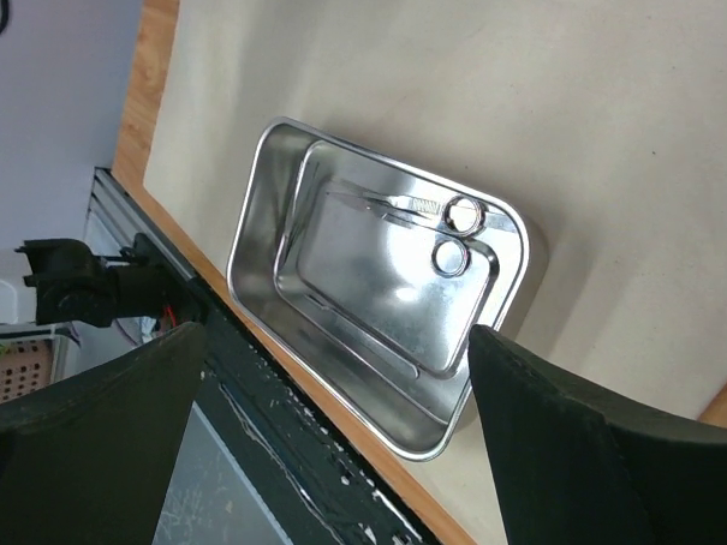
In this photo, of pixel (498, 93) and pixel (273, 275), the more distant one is pixel (273, 275).
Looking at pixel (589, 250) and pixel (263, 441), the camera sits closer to pixel (589, 250).
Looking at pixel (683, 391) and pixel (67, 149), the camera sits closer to pixel (683, 391).
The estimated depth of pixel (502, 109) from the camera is 27.7 centimeters.
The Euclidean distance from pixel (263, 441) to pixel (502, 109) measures 35.4 centimeters.
